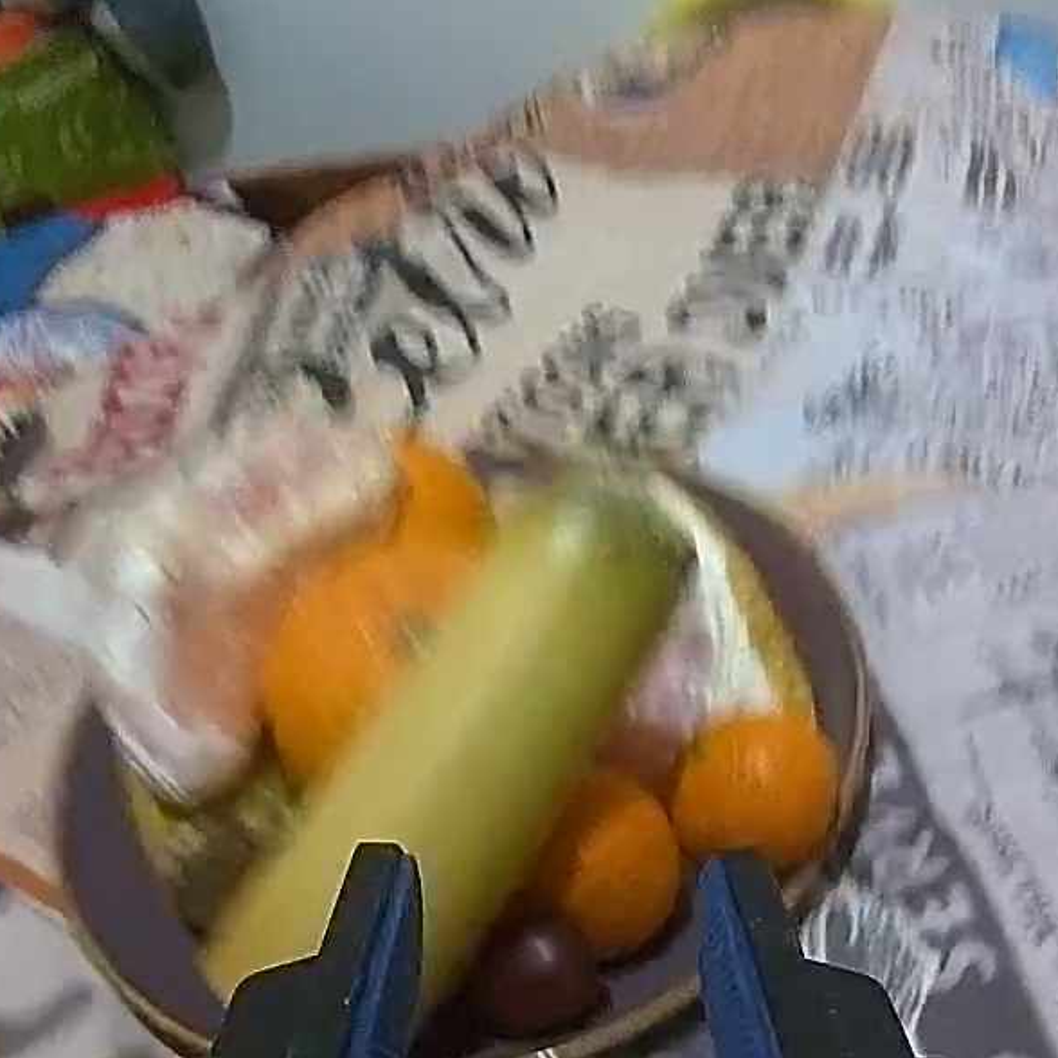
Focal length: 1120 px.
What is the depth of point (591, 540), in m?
0.185
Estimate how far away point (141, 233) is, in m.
1.005
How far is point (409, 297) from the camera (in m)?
0.464
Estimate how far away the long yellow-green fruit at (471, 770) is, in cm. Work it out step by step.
Physical size ~ 3.4 cm
Edges: (382, 707), (550, 827)
Apparent size = sqrt((550 - 382)**2 + (827 - 707)**2) = 206 px
Depth = focal length * physical size / apparent size = 1120 * 3.4 / 206 = 18.5 cm
